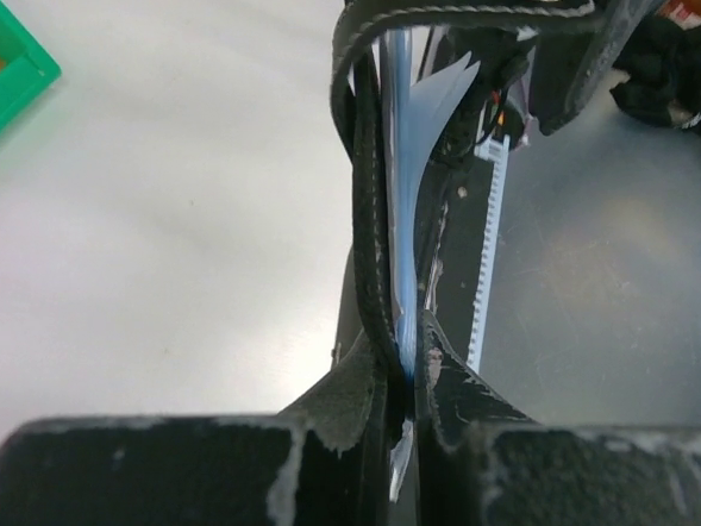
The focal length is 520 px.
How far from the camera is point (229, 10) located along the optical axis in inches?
22.52

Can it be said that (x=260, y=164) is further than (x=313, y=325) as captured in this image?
Yes

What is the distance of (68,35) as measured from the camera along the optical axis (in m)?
0.51

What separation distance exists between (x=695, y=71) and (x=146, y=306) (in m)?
0.78

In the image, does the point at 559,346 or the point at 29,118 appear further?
the point at 559,346

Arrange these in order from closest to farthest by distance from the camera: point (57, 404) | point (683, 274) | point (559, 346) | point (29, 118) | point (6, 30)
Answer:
point (57, 404), point (6, 30), point (29, 118), point (559, 346), point (683, 274)

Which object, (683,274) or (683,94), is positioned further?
(683,94)

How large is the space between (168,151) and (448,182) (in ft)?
0.93

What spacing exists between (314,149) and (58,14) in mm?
265

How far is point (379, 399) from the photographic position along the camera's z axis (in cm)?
8.5

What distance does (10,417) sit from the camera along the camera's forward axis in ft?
1.26

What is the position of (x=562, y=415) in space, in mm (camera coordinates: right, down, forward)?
(215, 155, 501)

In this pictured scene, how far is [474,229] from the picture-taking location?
0.56 m

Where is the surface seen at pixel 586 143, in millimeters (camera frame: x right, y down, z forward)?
(321, -163, 665)

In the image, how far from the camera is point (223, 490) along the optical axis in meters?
0.03

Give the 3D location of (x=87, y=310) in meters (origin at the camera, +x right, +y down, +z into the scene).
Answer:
(-0.201, 0.036, 0.422)

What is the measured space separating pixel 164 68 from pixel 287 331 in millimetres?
287

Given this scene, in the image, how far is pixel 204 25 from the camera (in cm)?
55.4

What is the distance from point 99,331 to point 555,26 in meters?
0.42

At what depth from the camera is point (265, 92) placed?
54.6 cm

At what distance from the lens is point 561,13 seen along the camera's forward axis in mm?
77

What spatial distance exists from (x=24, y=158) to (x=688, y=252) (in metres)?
0.75

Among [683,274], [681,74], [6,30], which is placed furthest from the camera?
[681,74]
